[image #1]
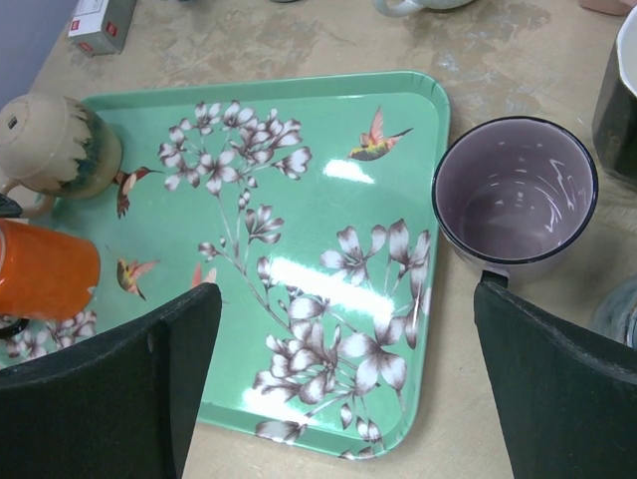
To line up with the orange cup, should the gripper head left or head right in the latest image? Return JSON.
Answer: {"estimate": "left"}
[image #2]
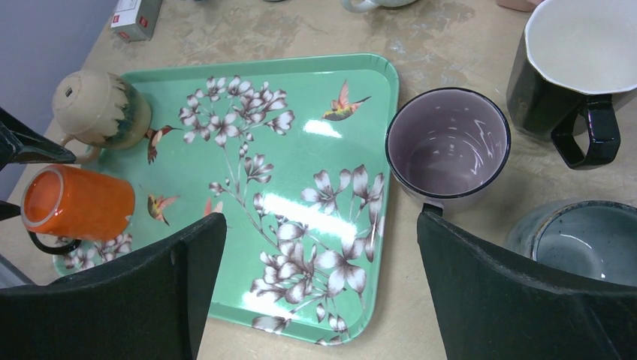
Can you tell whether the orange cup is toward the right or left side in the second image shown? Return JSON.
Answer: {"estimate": "left"}
